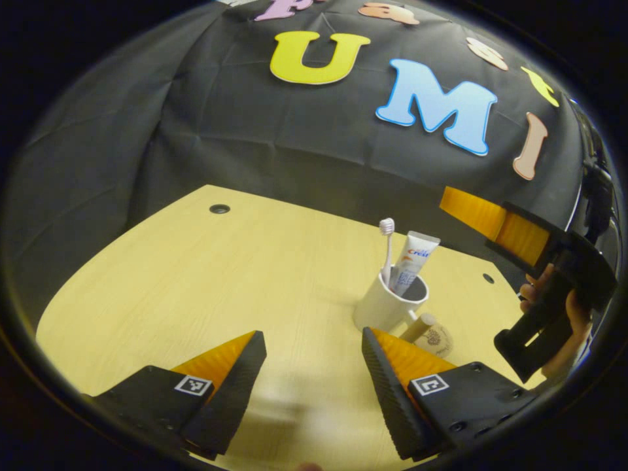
The camera is separated from the yellow desk at (191,294) by 286 millimeters.
The camera's distance to the toothpaste tube at (409,259) comes out to 263 millimeters.
The distance from the camera to the round coaster at (438,339) is 292 millimeters.
Measured from the camera, the white cup at (385,307) is 265 millimeters away.
The image puts pixel (320,331) at a depth of 283 millimeters.
Pixel (460,122) appears at a camera distance of 481 millimeters.
The distance from the white cup at (385,307) to the round coaster at (438,339) is 170 millimeters.
